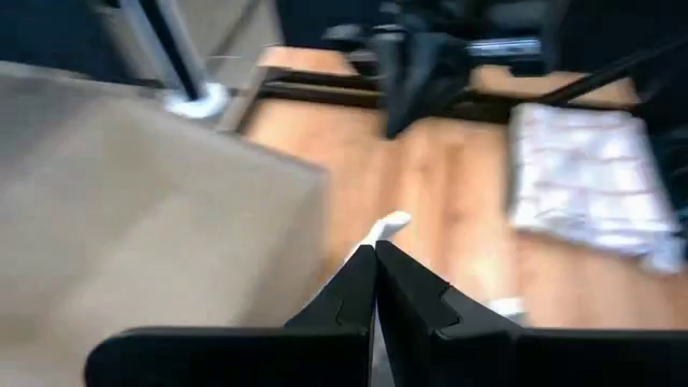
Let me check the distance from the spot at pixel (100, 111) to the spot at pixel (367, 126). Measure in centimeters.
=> Around 42.2 centimeters.
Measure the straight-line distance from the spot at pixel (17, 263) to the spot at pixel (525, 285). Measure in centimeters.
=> Around 62.3 centimeters.
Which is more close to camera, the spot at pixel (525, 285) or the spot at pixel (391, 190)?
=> The spot at pixel (525, 285).
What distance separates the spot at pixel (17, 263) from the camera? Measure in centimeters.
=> Around 38.3 centimeters.
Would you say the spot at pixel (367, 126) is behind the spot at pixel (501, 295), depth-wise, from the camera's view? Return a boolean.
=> True
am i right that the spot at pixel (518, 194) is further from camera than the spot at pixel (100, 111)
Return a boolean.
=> True
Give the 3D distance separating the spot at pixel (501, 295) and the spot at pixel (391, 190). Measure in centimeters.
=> Around 22.4 centimeters.
